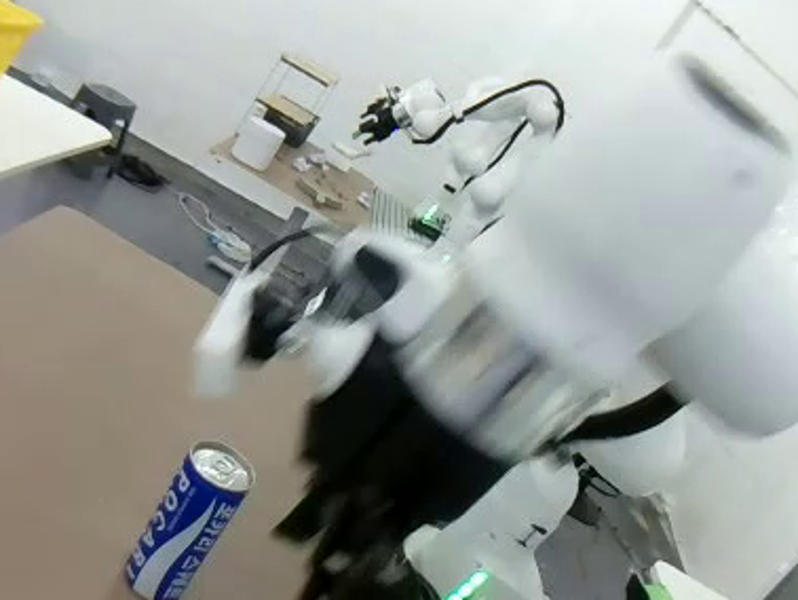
The true width of the blue can is 5 centimeters.
As far as I can tell, the blue can is 52 centimeters from the camera.
